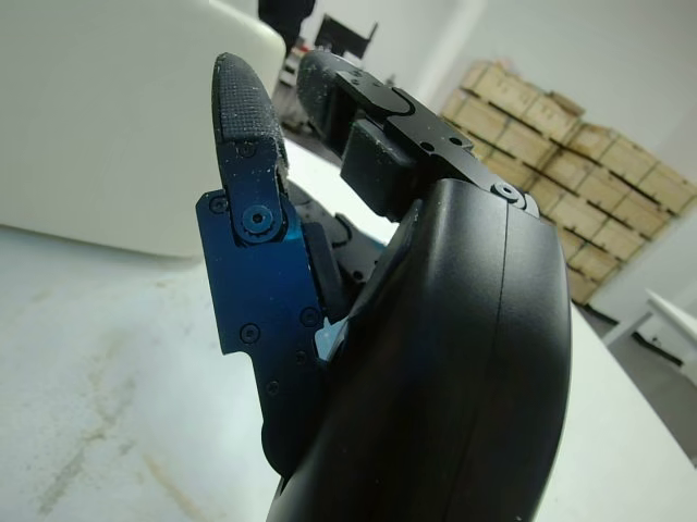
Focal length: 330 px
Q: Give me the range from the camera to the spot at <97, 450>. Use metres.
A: I'd say 0.136 metres.
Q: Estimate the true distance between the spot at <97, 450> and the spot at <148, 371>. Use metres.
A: Just about 0.041 metres.
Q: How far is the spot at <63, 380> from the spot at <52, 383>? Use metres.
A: I'd say 0.004 metres.
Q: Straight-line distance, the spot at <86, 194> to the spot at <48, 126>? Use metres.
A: Roughly 0.041 metres in a straight line.
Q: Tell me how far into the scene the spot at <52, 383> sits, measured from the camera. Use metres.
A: The spot at <52, 383> sits about 0.146 metres away.
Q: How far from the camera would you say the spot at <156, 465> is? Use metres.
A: Estimated at 0.141 metres.
